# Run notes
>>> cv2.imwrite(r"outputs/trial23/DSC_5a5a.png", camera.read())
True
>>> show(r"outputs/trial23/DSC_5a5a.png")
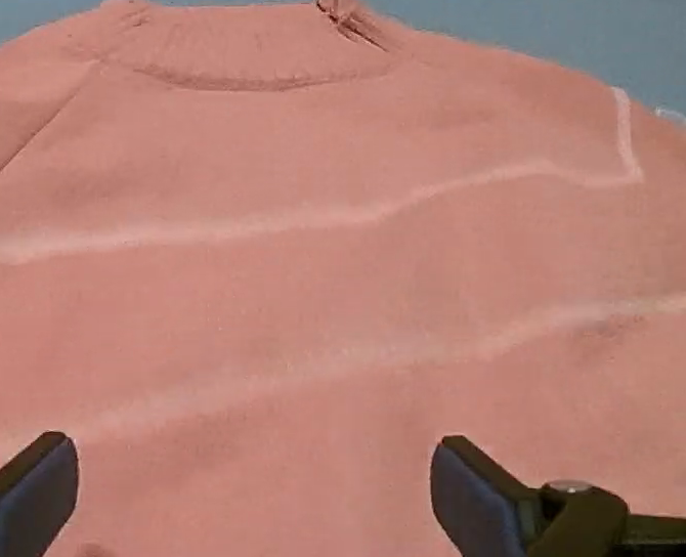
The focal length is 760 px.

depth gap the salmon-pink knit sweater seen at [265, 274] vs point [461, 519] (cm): 14.8
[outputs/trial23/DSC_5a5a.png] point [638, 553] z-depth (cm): 9.2
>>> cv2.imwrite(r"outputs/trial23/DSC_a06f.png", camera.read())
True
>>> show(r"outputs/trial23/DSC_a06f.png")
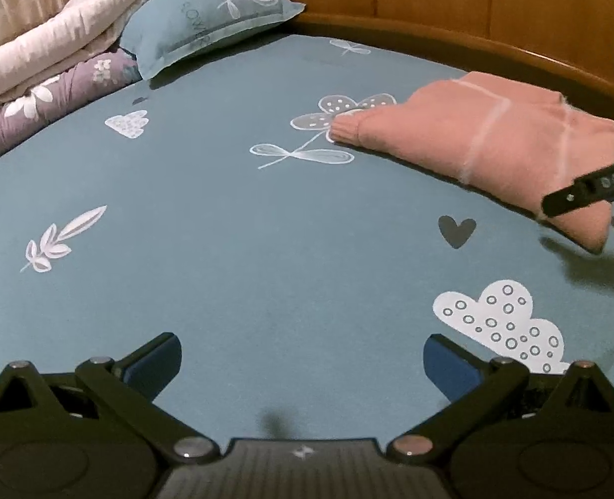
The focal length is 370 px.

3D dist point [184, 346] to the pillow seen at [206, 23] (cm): 70.9
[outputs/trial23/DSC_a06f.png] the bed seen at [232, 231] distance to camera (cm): 33.8
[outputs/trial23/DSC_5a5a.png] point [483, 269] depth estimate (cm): 30.4
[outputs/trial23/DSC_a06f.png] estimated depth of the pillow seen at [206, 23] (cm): 67.5
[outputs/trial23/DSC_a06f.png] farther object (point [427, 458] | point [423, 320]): point [423, 320]
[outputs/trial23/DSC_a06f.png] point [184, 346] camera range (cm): 25.5
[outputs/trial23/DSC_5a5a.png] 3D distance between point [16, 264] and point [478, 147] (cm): 22.7
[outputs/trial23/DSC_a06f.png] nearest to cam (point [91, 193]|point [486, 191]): point [486, 191]
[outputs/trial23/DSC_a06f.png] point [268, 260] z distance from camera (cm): 31.0
